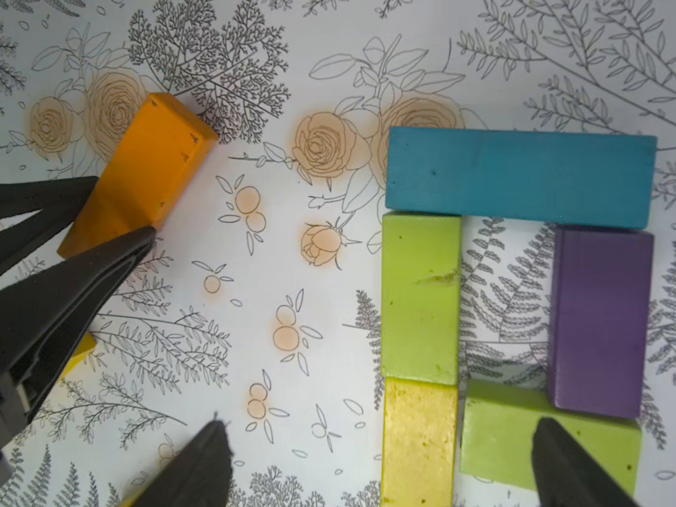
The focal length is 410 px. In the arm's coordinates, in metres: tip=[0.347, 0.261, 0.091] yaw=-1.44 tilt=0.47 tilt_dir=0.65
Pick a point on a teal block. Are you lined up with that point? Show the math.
Teal block: pixel (519, 175)
Going straight down, the gripper lands at: (417, 341)
Offset right in the image ≈ 0.036 m
Offset up in the image ≈ 0.059 m
Image right, in the arm's axes = (cos(yaw), sin(yaw)) = (cos(-1.44), sin(-1.44)) = (0.130, -0.991)
Image up, in the arm's axes = (-sin(yaw), cos(yaw)) = (0.991, 0.130)
Move = offset right × image right + offset up × image up = 0.036 × (0.130, -0.991) + 0.059 × (0.991, 0.130) = (0.063, -0.028) m
Goal = tip + move = (0.347, 0.261) + (0.063, -0.028) = (0.410, 0.233) m
Distance to move = √(0.063² + (-0.028)²) = 0.069 m
Lined up (within 0.02 m)? 0.069 ≥ 0.02, so no
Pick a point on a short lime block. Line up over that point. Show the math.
Short lime block: pixel (501, 434)
Going straight down, the gripper lands at: (417, 341)
Offset right in the image ≈ 0.032 m
Offset up in the image ≈ -0.030 m
Image right, in the arm's axes = (cos(yaw), sin(yaw)) = (cos(-1.44), sin(-1.44)) = (0.130, -0.991)
Image up, in the arm's axes = (-sin(yaw), cos(yaw)) = (0.991, 0.130)
Move = offset right × image right + offset up × image up = 0.032 × (0.130, -0.991) + (-0.030) × (0.991, 0.130) = (-0.026, -0.036) m
Goal = tip + move = (0.347, 0.261) + (-0.026, -0.036) = (0.321, 0.225) m
Distance to move = √((-0.026)² + (-0.036)²) = 0.044 m
Lined up before moving (within 0.02 m)? 0.044 ≥ 0.02, so no
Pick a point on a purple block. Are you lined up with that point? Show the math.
Purple block: pixel (600, 322)
Going straight down, the gripper lands at: (417, 341)
Offset right in the image ≈ 0.063 m
Offset up in the image ≈ 0.012 m
Image right, in the arm's axes = (cos(yaw), sin(yaw)) = (cos(-1.44), sin(-1.44)) = (0.130, -0.991)
Image up, in the arm's axes = (-sin(yaw), cos(yaw)) = (0.991, 0.130)
Move = offset right × image right + offset up × image up = 0.063 × (0.130, -0.991) + 0.012 × (0.991, 0.130) = (0.020, -0.061) m
Goal = tip + move = (0.347, 0.261) + (0.020, -0.061) = (0.367, 0.200) m
Distance to move = √(0.020² + (-0.061)²) = 0.064 m
Lined up (within 0.02 m)? 0.064 ≥ 0.02, so no
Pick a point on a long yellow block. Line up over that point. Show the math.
Long yellow block: pixel (417, 473)
Going straight down, the gripper lands at: (417, 341)
Offset right in the image ≈ 0.000 m
Offset up in the image ≈ -0.050 m
Image right, in the arm's axes = (cos(yaw), sin(yaw)) = (cos(-1.44), sin(-1.44)) = (0.130, -0.991)
Image up, in the arm's axes = (-sin(yaw), cos(yaw)) = (0.991, 0.130)
Move = offset right × image right + offset up × image up = 0.000 × (0.130, -0.991) + (-0.050) × (0.991, 0.130) = (-0.050, -0.007) m
Goal = tip + move = (0.347, 0.261) + (-0.050, -0.007) = (0.297, 0.254) m
Distance to move = √((-0.050)² + (-0.007)²) = 0.050 m
Lined up before moving (within 0.02 m)? 0.050 ≥ 0.02, so no
